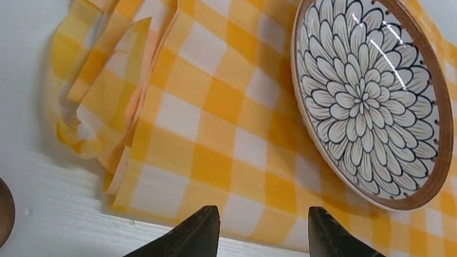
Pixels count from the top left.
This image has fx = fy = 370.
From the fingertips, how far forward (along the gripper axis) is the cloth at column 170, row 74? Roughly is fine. 11cm
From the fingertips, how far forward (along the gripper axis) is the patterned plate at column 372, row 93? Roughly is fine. 19cm
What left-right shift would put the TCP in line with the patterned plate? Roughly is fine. 9cm to the right
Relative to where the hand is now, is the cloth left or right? Left
